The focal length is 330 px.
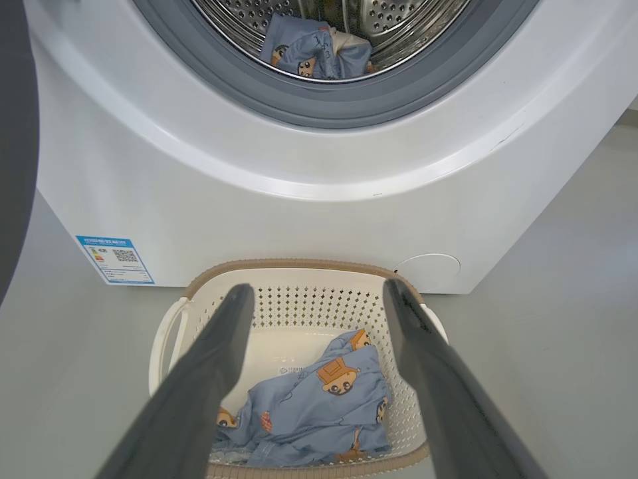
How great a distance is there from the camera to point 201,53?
0.825 ft

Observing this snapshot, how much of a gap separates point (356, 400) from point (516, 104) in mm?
349

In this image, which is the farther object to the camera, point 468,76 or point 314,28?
point 314,28

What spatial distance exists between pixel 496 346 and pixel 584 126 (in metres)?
0.35

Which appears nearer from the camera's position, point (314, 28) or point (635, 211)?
point (314, 28)

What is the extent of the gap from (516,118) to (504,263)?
383 mm

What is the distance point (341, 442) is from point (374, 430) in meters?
0.04

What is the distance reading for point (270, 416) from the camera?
1.194 ft

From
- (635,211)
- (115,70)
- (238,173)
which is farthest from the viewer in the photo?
(635,211)

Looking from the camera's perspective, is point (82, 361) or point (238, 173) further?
point (82, 361)

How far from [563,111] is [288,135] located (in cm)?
24.8

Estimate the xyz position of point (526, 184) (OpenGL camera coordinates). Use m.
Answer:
(0.224, 0.059, -0.343)

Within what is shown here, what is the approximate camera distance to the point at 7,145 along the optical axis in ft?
0.62

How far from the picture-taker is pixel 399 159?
13.07 inches

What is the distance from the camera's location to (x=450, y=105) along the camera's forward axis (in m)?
0.29

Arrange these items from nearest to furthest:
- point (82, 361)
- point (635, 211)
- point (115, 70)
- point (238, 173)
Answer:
point (115, 70) < point (238, 173) < point (82, 361) < point (635, 211)

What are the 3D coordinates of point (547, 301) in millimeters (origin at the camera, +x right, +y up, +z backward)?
(402, -109, -558)

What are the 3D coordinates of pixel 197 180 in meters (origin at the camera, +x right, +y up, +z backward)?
(-0.121, 0.058, -0.323)

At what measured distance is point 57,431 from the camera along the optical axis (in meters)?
0.39

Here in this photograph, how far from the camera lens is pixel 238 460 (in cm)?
35.4

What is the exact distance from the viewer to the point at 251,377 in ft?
1.44

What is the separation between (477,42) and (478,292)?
1.390 ft

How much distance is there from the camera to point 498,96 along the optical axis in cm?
27.8
